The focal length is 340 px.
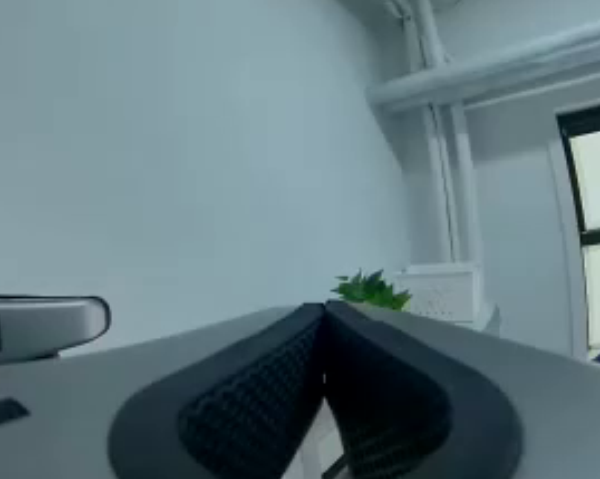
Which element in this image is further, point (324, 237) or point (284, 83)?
point (324, 237)

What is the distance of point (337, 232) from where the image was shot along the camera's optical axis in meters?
1.720

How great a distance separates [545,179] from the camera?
6.145 feet

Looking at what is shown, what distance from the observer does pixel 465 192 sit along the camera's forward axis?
201.4cm

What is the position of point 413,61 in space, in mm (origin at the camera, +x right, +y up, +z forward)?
(807, 1223, 2043)

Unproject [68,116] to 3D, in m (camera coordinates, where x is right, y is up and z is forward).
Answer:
(-0.618, 0.282, 0.758)

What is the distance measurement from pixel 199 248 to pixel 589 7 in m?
2.608

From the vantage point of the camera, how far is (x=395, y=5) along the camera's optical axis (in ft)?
6.255

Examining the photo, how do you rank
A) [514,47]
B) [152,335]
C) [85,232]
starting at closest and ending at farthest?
[85,232] < [152,335] < [514,47]

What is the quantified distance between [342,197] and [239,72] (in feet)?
2.770

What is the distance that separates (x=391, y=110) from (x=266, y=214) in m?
1.399

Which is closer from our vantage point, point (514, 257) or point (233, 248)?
point (233, 248)

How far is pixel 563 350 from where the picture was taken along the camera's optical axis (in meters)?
1.933

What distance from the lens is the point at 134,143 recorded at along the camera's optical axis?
36.02 inches

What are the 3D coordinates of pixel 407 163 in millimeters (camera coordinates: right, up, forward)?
(815, 551, 2435)

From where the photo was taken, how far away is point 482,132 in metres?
2.077

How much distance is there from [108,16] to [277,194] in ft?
2.959

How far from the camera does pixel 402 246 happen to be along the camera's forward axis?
2.337 metres

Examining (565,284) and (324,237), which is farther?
(565,284)

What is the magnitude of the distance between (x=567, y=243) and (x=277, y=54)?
2107mm

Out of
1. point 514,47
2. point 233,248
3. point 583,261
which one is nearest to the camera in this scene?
point 233,248

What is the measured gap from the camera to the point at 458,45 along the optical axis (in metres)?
1.926

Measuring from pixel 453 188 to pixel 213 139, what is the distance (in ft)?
5.548
